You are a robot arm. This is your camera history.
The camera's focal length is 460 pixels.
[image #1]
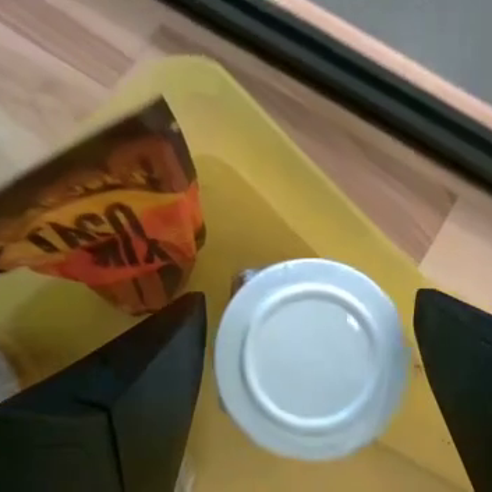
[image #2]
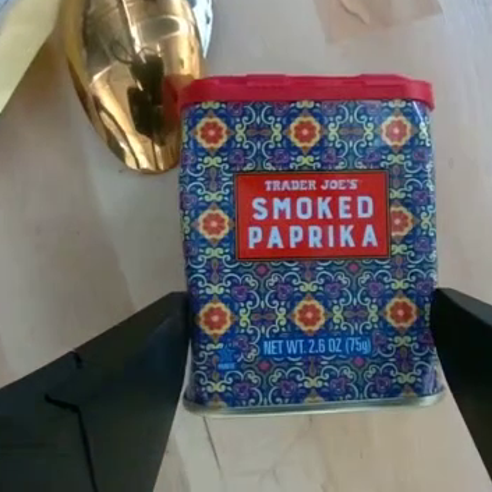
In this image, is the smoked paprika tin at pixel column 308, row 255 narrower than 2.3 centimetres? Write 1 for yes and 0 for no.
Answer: 0
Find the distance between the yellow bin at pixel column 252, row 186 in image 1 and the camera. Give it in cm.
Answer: 22.0 centimetres.
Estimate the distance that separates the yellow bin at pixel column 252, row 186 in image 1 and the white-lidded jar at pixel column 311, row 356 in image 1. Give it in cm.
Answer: roughly 12.9 centimetres
